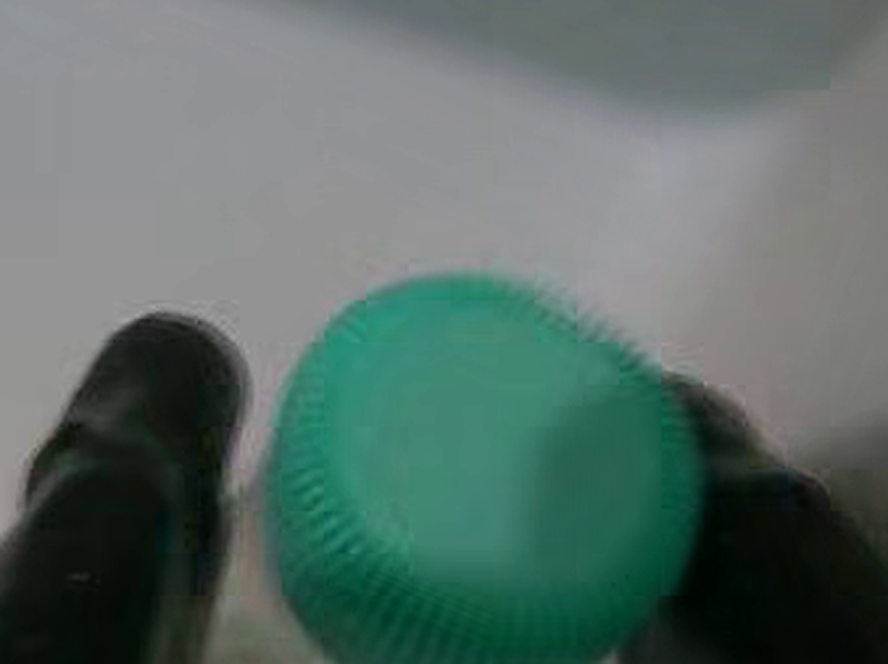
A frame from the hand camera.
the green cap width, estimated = 3.1 centimeters
